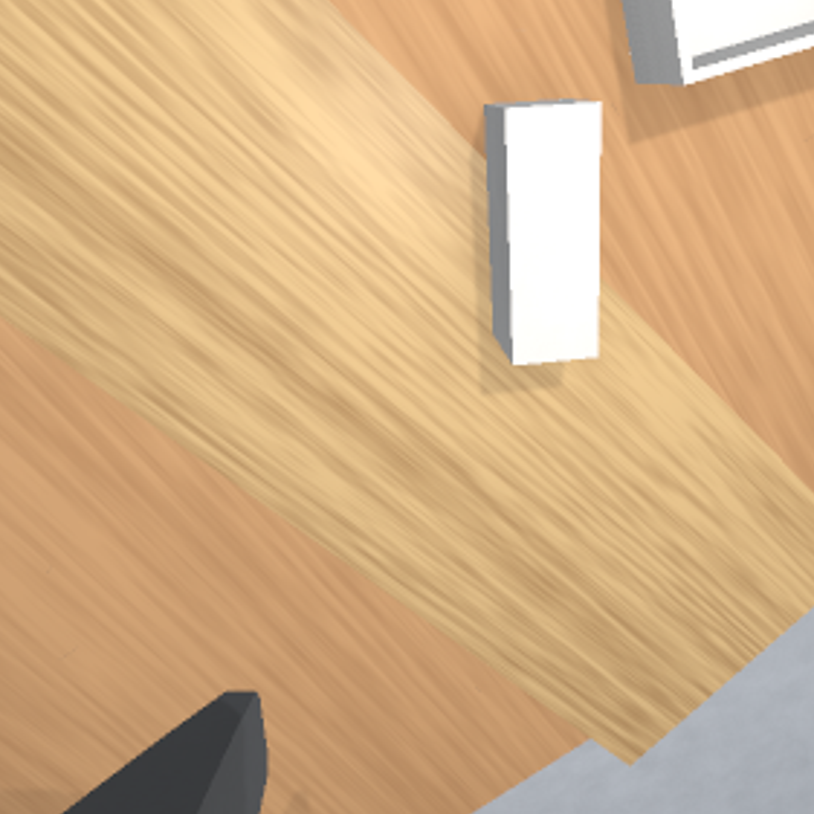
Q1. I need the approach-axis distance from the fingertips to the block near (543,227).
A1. Around 11.7 inches.

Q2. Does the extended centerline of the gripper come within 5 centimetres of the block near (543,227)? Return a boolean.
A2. True

